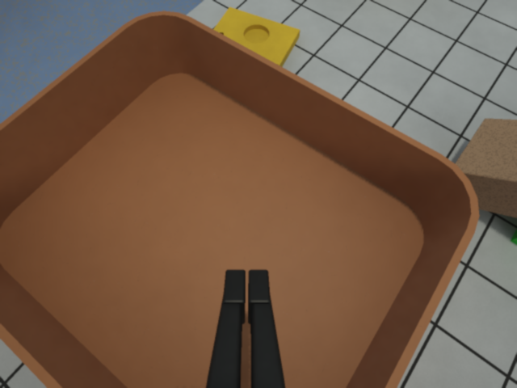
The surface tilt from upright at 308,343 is 90 deg.
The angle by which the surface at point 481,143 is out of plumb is 53 deg.
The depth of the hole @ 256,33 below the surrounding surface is 0.5 cm.
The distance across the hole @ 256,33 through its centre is 2.4 cm.
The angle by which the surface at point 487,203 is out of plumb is 0 deg.
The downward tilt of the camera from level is 66 deg.
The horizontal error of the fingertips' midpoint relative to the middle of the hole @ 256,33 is 23.3 cm.
